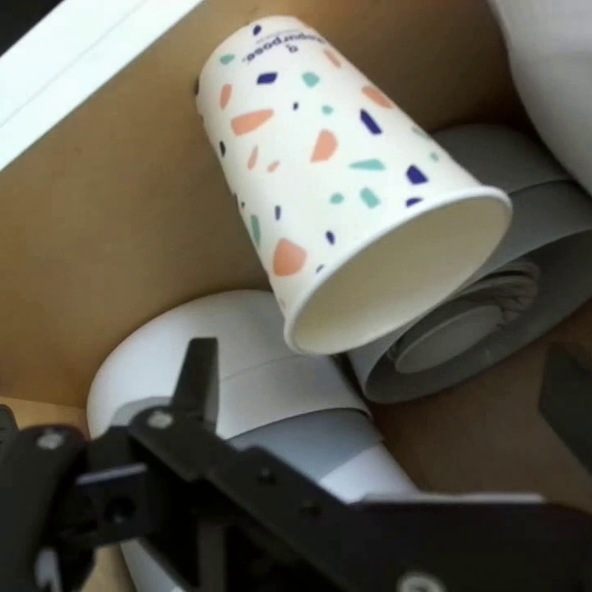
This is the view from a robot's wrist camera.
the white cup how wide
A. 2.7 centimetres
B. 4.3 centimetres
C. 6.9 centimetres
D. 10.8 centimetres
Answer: C
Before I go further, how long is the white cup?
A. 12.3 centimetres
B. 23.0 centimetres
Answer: A
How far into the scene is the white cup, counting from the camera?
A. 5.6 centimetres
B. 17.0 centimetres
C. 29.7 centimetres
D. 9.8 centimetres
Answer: B
